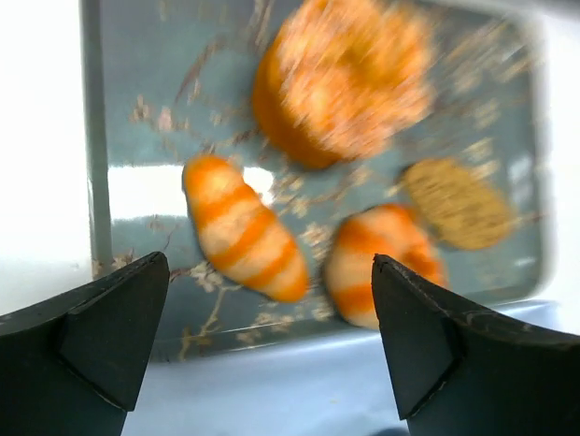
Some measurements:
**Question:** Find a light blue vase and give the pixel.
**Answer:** not in frame

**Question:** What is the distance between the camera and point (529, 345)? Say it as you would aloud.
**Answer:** five centimetres

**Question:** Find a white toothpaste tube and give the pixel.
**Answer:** white toothpaste tube not found

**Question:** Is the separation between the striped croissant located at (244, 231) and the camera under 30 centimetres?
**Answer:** yes

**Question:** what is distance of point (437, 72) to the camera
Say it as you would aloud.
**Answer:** thirty-seven centimetres

